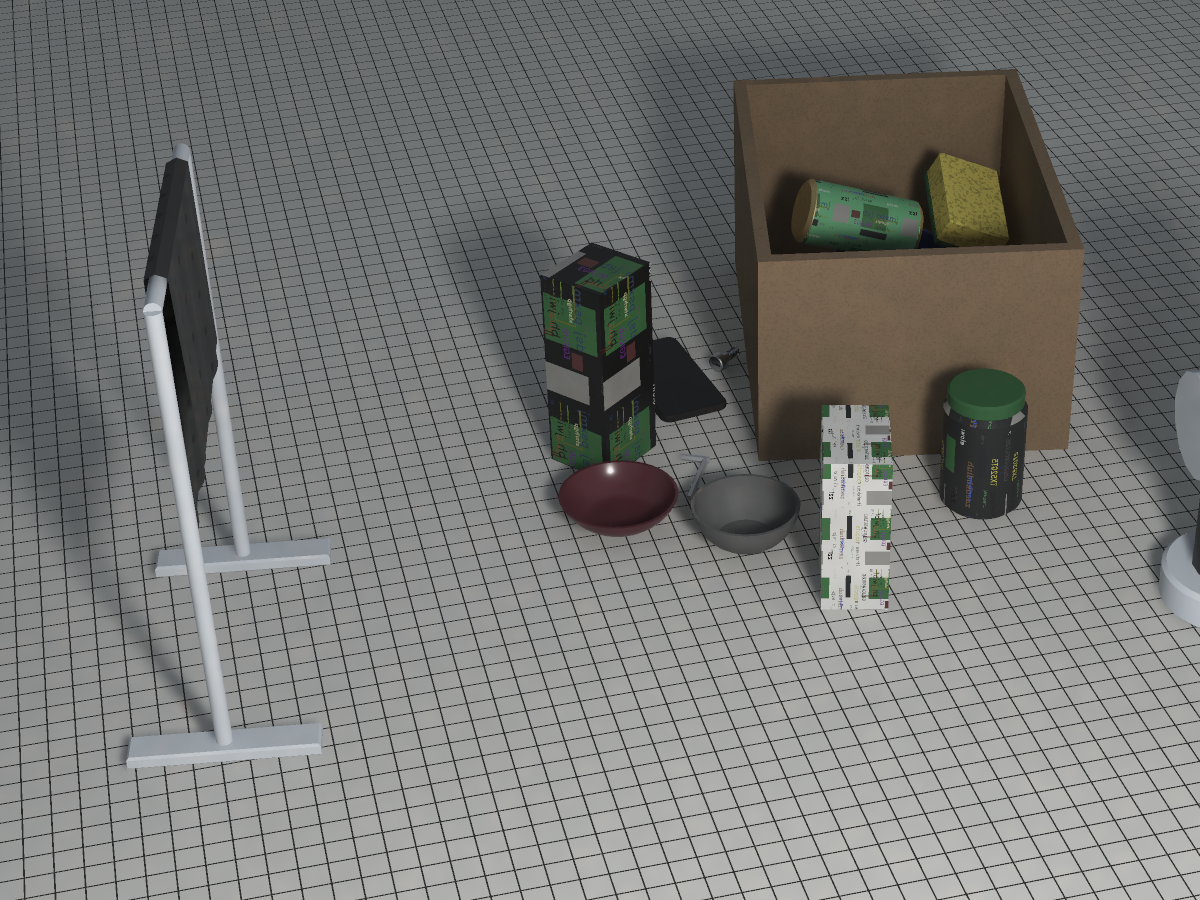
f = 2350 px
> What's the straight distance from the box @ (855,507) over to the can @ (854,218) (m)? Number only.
0.46
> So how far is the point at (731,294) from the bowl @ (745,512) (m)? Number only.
0.43
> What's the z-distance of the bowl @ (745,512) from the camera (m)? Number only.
2.19
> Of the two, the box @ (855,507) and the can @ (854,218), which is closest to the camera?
box
